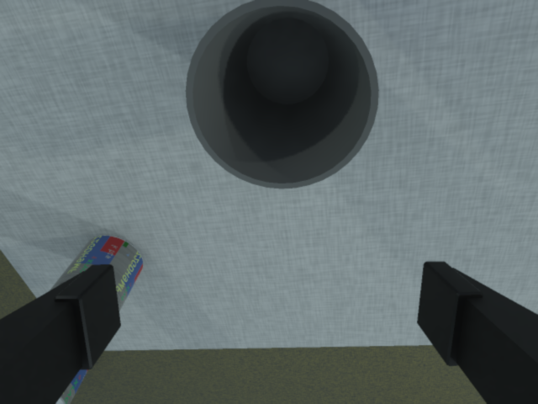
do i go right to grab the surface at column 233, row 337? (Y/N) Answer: N.
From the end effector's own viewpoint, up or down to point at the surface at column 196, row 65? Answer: Move the hand up.
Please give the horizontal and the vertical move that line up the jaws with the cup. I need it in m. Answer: 0.009 m to the right and 0.065 m up to line up with the cup.
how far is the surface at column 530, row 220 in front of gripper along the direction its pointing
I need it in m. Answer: Estimated 0.158 m.
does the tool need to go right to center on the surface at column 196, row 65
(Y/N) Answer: N.
